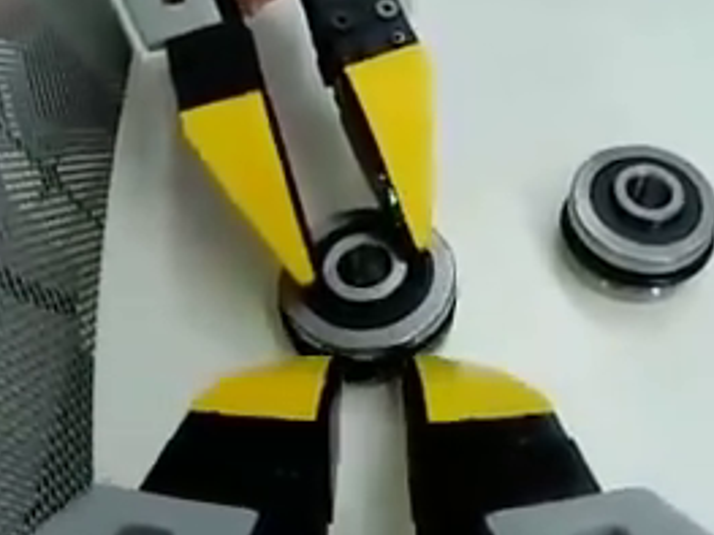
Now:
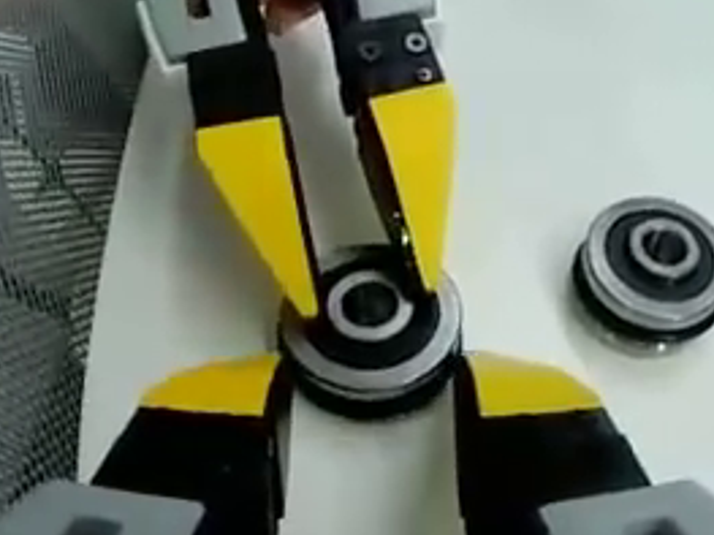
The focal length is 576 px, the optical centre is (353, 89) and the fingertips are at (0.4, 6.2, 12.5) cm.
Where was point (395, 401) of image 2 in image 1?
[395, 359]
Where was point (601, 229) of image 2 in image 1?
[585, 178]
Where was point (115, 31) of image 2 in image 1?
[99, 30]
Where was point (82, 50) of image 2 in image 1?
[69, 52]
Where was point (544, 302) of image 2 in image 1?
[534, 253]
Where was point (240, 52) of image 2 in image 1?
[217, 34]
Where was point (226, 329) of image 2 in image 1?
[228, 307]
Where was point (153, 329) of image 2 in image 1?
[156, 315]
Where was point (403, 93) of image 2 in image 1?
[378, 58]
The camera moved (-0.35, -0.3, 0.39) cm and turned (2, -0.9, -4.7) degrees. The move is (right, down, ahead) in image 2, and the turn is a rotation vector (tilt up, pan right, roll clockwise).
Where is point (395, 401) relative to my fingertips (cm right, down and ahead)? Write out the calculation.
Match in image 1: (395, 359)
Lens distortion: too large to triangulate
Depth by eye ≈ 11.2 cm
Right of the camera ≈ 0.9 cm
Down from the camera ≈ 6.8 cm
Offset = (right, down, depth) - fingertips = (0.9, 6.8, 11.2) - (0.4, 6.2, 12.5) = (0.5, 0.6, -1.3) cm
Between the fingers? yes
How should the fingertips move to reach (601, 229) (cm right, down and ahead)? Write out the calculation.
Match in image 1: (585, 178)
Lens distortion: too large to triangulate
Depth by eye ≈ 13.6 cm
Right of the camera ≈ 6.4 cm
Down from the camera ≈ 3.6 cm
Offset = (right, down, depth) - fingertips = (6.4, 3.6, 13.6) - (0.4, 6.2, 12.5) = (6.0, -2.6, 1.1) cm
Between the fingers? no
